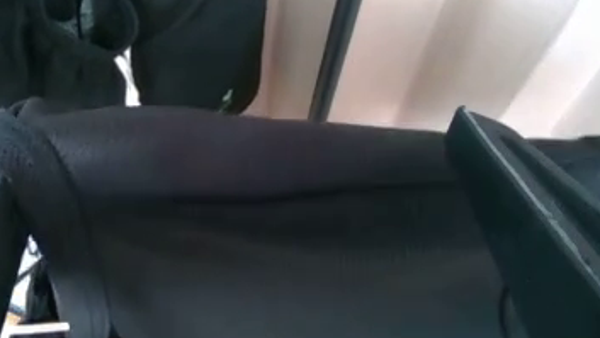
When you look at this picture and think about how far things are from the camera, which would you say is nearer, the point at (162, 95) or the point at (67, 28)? the point at (67, 28)
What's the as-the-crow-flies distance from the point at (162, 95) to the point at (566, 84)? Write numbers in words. fifty-two centimetres
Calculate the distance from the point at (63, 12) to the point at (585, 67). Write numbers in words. sixty-two centimetres
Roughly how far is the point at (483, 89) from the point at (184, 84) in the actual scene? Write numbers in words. forty centimetres
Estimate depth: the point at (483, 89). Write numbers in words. seventy-seven centimetres
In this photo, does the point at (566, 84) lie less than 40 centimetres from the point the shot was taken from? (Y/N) N
